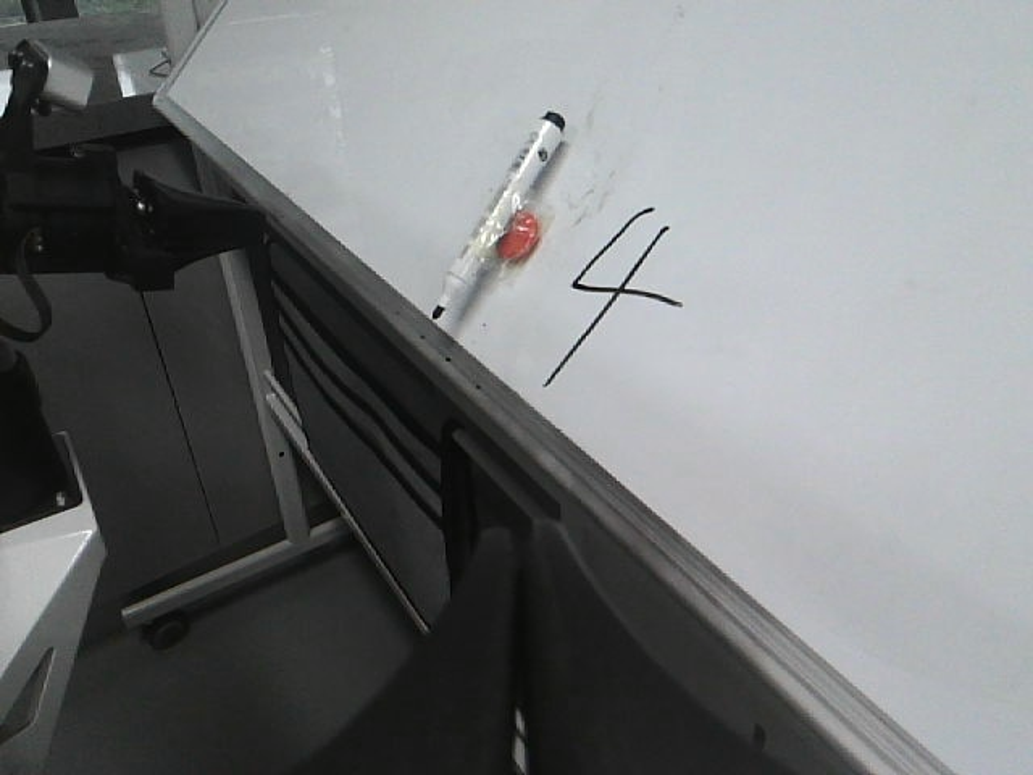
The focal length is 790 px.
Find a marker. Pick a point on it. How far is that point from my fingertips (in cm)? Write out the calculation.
Where the fingertips would meet: at (527, 585), depth ≈ 11.7 cm
Marker: at (536, 154), depth ≈ 42.3 cm
Forward = object depth - fingertip depth = 42.3 - 11.7 = 30.6 cm
Right of the fingertips ≈ 0.7 cm
Down from the fingertips ≈ -14.8 cm
Straight-line distance = √(forward² + right² + down²) = √(30.6² + 0.7² + (-14.8)²) = 34.0 cm
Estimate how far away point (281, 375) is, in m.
1.129
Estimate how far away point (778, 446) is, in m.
0.298
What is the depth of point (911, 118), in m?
0.314
